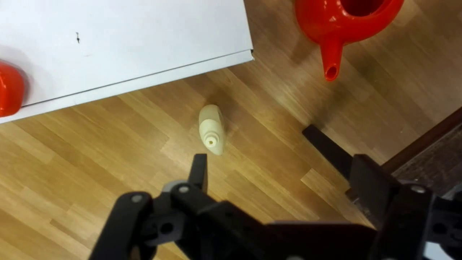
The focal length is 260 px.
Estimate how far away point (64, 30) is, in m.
0.251
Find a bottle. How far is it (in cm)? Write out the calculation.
Position in the image: (212, 130)
Endpoints: (199, 132), (224, 128)
Span in pixels = sqrt((224 - 199)^2 + (132 - 128)^2) = 25 px
Physical span: about 3.0 cm
Depth = focal length * physical span / span in pixels = 260 * 3.0 / 25 = 31.2 cm
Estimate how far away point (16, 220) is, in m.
0.439
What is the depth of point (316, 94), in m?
0.379
